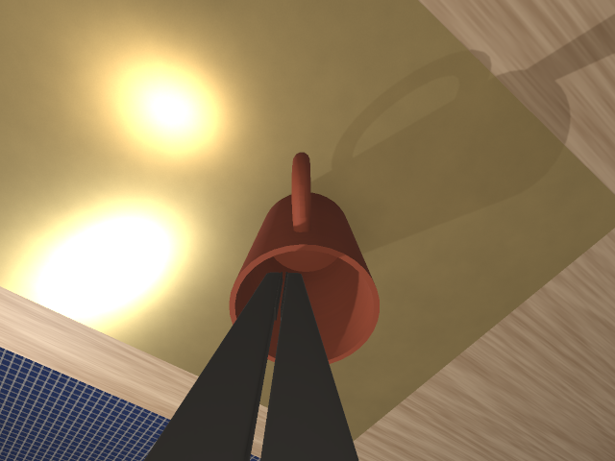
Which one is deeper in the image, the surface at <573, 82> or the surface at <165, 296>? the surface at <165, 296>
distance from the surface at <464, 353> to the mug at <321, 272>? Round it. 8 inches
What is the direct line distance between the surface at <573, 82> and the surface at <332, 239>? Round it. 9 inches
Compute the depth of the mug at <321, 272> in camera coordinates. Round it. 9 inches
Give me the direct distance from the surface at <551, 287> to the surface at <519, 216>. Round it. 4 inches
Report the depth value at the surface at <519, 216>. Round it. 9 inches
